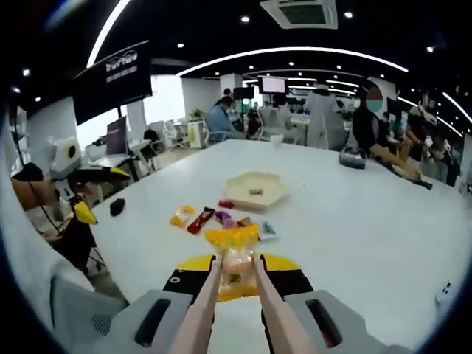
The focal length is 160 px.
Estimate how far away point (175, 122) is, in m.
4.385
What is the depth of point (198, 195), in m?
0.533
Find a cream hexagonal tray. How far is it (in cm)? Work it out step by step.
Location: (240, 184)
Edges: (226, 190), (287, 190)
Apparent span = 287 - 226 = 61 px
Actual span: about 20.2 cm
Depth = focal length * actual span / apparent span = 160 * 20.2 / 61 = 53.0 cm
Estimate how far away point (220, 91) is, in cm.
600.0
